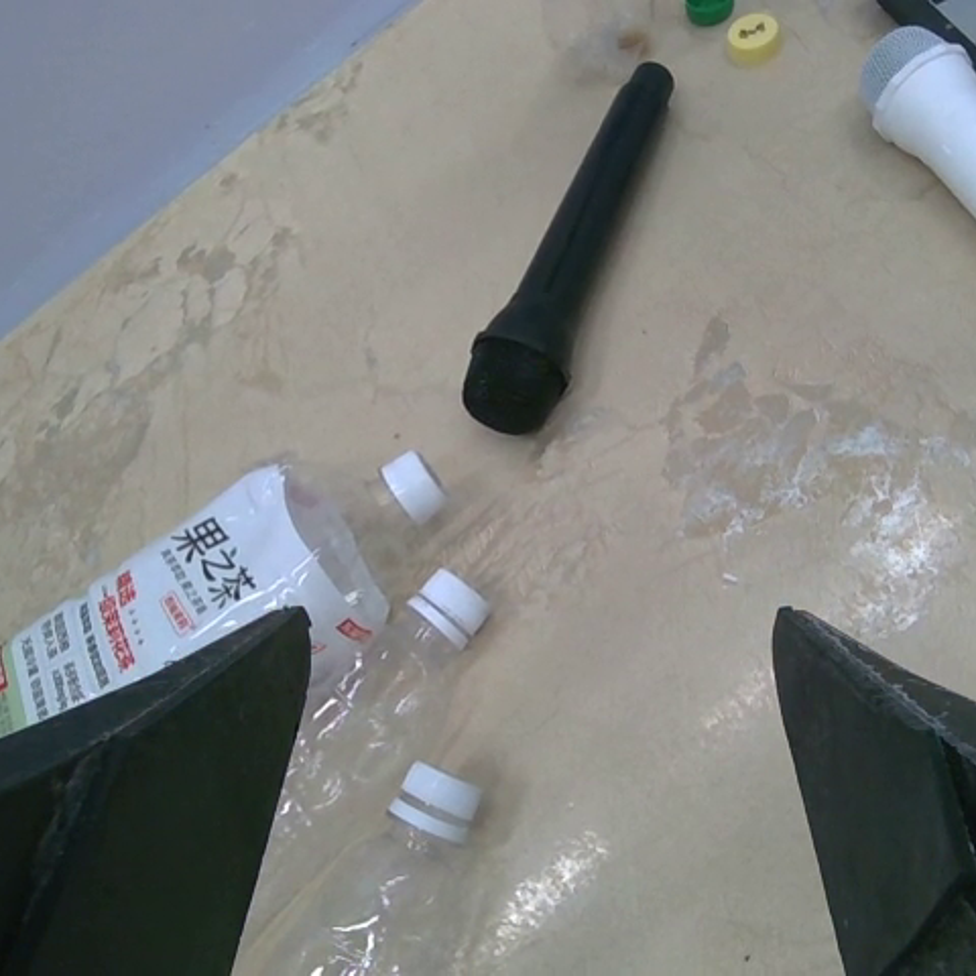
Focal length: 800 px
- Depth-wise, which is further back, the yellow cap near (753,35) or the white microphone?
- The yellow cap.
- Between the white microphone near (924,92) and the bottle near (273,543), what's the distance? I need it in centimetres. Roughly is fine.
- 36 centimetres.
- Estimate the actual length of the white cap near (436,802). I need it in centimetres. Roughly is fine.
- 3 centimetres.
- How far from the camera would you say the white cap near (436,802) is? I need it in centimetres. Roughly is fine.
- 29 centimetres.
